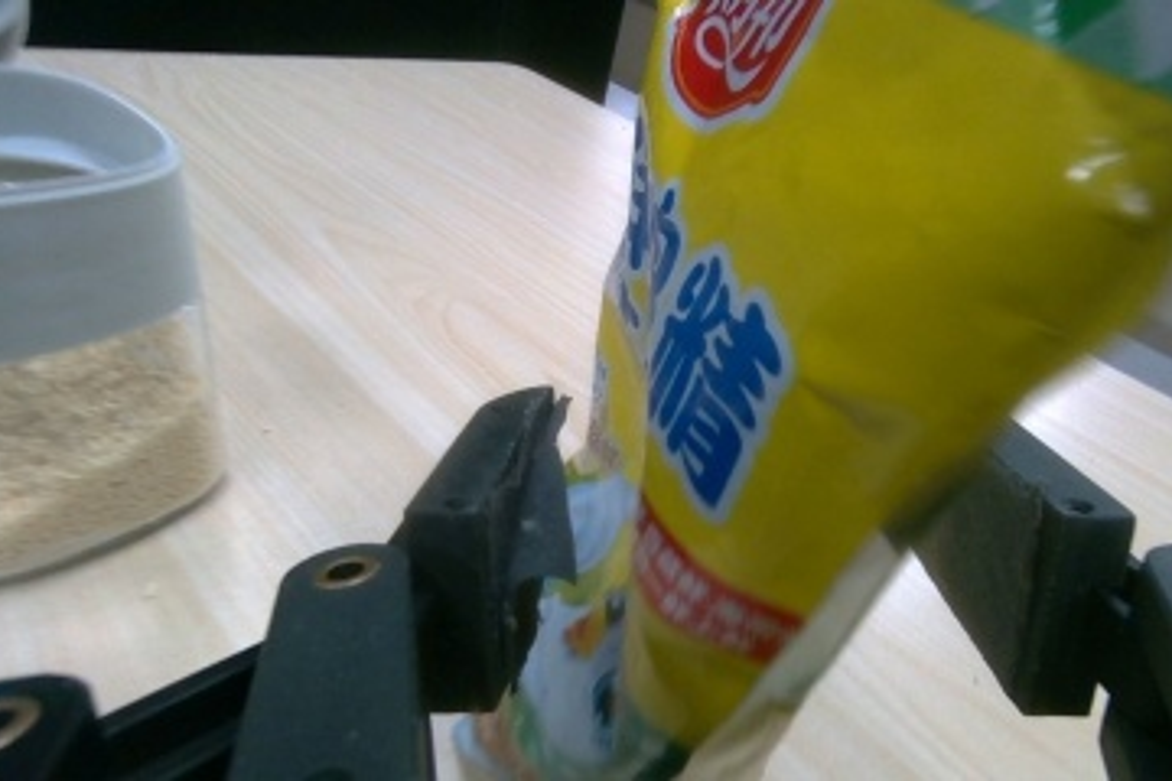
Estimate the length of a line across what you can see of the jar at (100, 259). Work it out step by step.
True size ≈ 11.8 cm
Opposite edges: (100, 92), (100, 548)
Size in the image = 548 - 92 = 456 px
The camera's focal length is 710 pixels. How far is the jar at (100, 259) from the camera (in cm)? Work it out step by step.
Depth = focal length * true size / size in the image = 710 * 11.8 / 456 = 18.4 cm
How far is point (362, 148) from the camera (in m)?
0.46
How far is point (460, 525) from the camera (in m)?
0.07
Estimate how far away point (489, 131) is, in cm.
53.7
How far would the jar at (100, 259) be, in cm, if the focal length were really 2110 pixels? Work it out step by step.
Depth = focal length * true size / size in the image = 2110 * 11.8 / 456 = 54.6 cm
